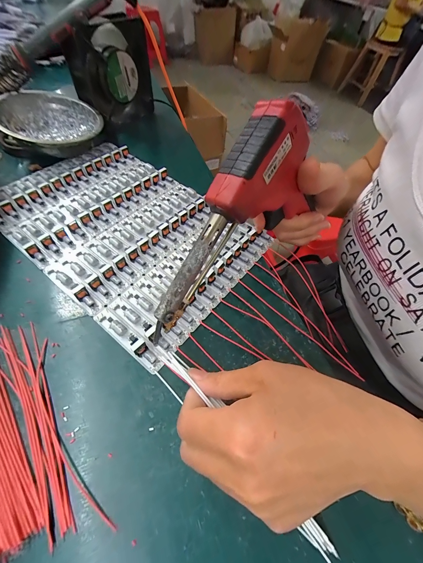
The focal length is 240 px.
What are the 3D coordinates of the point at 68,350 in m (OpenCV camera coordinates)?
(-0.115, 0.056, 0.191)

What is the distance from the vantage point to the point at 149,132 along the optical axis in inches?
16.50

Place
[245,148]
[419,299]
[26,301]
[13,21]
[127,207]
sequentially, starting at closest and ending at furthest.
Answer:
1. [245,148]
2. [419,299]
3. [26,301]
4. [127,207]
5. [13,21]

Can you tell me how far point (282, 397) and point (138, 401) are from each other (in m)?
0.11

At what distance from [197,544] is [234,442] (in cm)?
8.6

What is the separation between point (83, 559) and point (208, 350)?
13.5 cm

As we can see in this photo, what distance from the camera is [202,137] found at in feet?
3.17

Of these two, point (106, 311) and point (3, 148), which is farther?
point (3, 148)

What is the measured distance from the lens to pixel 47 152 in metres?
0.31

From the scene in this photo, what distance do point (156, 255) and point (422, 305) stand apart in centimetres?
23.5

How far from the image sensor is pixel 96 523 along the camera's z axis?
13.7 cm

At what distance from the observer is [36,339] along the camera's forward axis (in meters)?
0.19

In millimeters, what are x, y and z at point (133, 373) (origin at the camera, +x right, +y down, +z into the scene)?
(-61, 72, 185)

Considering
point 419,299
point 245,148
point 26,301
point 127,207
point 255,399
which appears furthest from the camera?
point 127,207

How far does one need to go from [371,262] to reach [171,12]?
2.18 meters

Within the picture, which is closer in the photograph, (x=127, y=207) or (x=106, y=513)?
(x=106, y=513)

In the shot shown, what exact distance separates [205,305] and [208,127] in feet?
3.28

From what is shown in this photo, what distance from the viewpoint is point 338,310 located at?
31.5cm

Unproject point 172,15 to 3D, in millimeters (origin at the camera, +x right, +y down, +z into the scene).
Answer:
(-254, -1724, 1532)

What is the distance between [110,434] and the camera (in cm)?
16.3

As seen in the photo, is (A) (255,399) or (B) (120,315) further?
(B) (120,315)

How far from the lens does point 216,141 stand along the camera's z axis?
1.03 metres

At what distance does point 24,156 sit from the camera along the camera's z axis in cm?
33.7
